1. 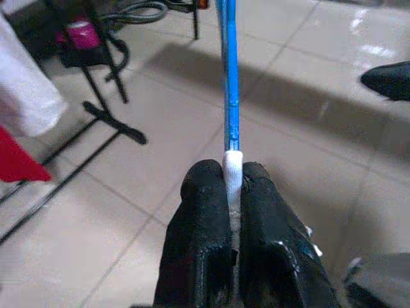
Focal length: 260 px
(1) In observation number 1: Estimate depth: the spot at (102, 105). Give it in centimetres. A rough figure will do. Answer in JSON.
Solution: {"answer_cm": 102}
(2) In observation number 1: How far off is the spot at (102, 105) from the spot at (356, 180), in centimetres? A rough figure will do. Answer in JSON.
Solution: {"answer_cm": 97}
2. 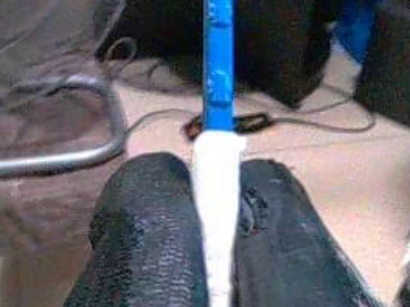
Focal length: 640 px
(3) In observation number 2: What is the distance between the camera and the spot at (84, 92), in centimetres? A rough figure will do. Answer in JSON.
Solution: {"answer_cm": 103}
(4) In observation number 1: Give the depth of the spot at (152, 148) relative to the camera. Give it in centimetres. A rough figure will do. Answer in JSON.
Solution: {"answer_cm": 99}
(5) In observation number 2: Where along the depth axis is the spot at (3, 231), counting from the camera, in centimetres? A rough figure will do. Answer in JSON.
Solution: {"answer_cm": 83}
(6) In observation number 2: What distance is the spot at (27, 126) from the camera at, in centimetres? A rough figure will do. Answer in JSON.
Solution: {"answer_cm": 93}
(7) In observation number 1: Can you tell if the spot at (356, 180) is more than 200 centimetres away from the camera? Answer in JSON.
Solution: {"answer": false}
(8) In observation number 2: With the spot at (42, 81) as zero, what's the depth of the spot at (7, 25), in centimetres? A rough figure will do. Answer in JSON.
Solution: {"answer_cm": -21}
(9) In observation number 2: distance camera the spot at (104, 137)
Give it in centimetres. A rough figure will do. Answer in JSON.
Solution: {"answer_cm": 92}
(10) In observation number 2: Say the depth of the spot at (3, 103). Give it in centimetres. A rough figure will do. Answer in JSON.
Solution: {"answer_cm": 95}
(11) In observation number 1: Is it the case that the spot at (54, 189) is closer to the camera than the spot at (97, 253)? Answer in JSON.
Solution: {"answer": false}
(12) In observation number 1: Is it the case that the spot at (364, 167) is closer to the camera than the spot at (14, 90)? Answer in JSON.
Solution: {"answer": false}
